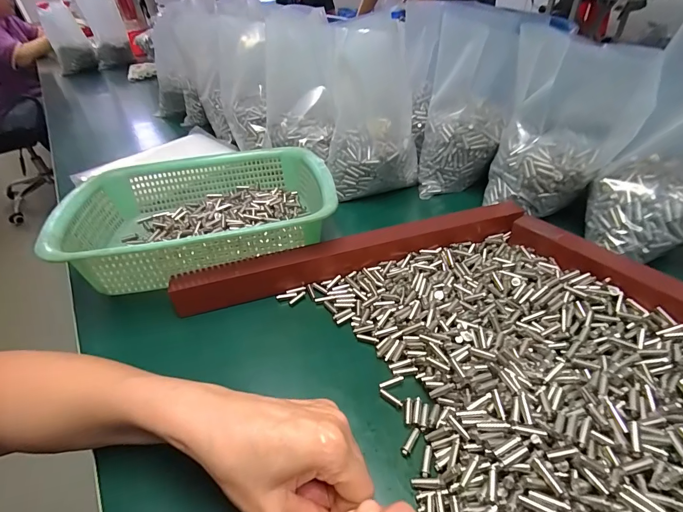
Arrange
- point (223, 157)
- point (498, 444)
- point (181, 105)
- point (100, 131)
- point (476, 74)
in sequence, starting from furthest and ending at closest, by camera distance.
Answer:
point (100, 131) → point (181, 105) → point (223, 157) → point (476, 74) → point (498, 444)

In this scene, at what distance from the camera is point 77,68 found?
4.254 ft

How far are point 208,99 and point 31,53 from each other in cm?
156.5

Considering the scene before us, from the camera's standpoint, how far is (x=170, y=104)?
84.9 cm

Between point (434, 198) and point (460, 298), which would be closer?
point (460, 298)

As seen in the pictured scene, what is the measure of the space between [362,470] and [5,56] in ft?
7.499

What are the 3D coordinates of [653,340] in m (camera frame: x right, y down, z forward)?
(0.264, 0.071, 0.302)

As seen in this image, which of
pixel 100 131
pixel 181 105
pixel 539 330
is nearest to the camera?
pixel 539 330

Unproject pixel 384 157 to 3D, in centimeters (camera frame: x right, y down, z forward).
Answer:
(5.8, -13.3, 48.0)

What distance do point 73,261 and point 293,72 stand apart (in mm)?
417

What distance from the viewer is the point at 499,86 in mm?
503

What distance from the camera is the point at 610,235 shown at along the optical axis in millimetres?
371

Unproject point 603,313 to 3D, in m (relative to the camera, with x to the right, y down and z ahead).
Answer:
(0.240, 0.053, 0.328)

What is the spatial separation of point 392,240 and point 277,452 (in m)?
0.253

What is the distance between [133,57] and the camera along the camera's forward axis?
136.9cm

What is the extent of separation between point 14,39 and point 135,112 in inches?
38.02

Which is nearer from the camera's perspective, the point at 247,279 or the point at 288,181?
the point at 247,279

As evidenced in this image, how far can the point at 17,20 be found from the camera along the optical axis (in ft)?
5.362

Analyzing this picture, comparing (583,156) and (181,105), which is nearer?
(583,156)

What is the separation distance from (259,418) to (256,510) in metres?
0.044

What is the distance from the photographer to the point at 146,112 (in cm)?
124.0

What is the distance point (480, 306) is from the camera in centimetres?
33.3

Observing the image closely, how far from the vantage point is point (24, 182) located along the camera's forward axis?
6.584 ft
